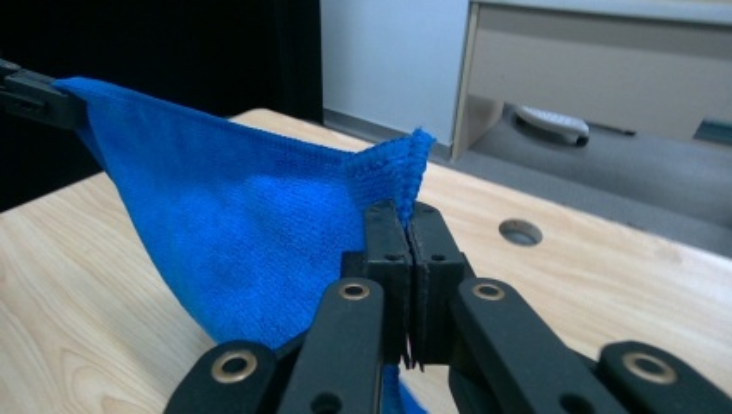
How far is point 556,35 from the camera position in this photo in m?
1.281

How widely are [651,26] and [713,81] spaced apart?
9.51 inches

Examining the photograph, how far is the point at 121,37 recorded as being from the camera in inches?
44.81

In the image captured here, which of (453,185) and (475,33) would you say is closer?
(453,185)

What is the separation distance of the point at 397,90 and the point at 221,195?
1649 millimetres

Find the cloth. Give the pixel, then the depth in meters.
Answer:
(233, 226), 0.190 meters

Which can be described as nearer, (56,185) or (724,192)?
(56,185)

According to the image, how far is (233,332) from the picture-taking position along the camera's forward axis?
0.189 metres

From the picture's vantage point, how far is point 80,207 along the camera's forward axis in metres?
0.488

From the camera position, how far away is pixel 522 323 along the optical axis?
0.060 metres

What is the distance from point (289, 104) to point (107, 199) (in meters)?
1.328

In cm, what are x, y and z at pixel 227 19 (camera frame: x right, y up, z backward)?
(-51.9, 70.2, -140.0)

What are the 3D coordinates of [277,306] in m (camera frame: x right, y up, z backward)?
(-0.042, -0.047, -0.178)

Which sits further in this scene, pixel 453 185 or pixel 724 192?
pixel 724 192

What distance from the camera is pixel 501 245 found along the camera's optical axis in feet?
1.393

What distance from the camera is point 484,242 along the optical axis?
430 mm

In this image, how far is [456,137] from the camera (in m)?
1.672

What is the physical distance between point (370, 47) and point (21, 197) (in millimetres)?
1388
